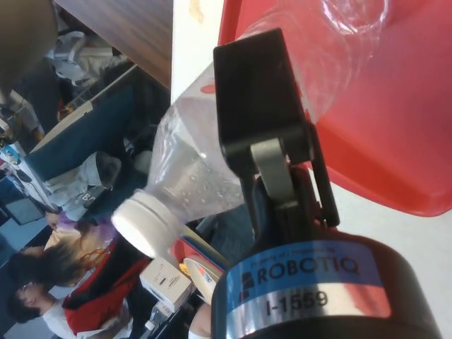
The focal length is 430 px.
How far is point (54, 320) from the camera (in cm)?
254.5
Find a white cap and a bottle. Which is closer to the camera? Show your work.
White cap: at (143, 220), depth ≈ 19.8 cm
Bottle: at (330, 34), depth ≈ 24.0 cm
Comparison: 19.8 < 24.0
Answer: white cap
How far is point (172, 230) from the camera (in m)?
0.208
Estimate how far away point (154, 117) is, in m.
2.703
